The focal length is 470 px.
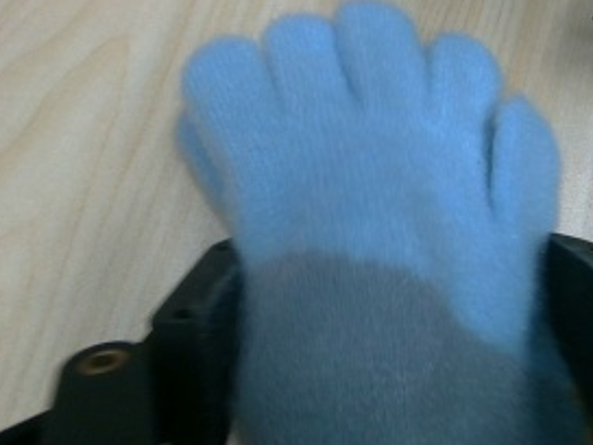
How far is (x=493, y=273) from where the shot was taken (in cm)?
8.2

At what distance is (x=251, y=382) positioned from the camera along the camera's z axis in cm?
7.8

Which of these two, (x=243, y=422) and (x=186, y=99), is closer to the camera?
(x=243, y=422)

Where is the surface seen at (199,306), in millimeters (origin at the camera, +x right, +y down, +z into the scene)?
(-14, 12, 71)

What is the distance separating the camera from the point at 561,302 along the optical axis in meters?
0.08

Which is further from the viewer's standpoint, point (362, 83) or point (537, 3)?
point (537, 3)

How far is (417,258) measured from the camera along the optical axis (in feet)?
0.27

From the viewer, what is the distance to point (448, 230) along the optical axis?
0.08 m

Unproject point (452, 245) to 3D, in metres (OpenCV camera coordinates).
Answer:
(0.028, 0.004, 0.083)

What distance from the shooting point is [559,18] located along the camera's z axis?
0.13m

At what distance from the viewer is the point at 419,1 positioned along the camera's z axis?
13.4 cm

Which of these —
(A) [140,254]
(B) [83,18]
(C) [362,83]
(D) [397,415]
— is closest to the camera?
(D) [397,415]

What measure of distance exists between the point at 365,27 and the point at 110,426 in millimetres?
86

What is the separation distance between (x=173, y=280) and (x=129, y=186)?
0.03 m

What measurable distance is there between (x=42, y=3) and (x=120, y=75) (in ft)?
0.12

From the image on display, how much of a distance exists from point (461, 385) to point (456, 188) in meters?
0.04

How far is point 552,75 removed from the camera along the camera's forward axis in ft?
0.40

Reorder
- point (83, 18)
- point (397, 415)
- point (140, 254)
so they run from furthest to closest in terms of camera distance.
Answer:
point (83, 18)
point (140, 254)
point (397, 415)

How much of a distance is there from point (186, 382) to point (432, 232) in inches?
1.88

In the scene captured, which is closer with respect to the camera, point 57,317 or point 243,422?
point 243,422

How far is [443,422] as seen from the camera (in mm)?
70

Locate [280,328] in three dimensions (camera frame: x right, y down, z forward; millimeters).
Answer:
(-2, 18, 80)

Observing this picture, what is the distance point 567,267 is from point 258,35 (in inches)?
3.97
